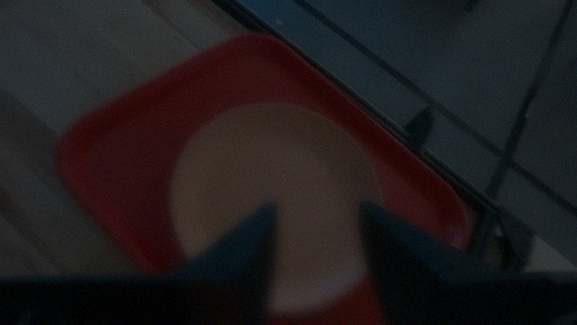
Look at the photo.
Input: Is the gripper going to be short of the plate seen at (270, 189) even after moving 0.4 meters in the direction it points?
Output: no
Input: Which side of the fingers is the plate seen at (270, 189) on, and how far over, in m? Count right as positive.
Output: -0.042
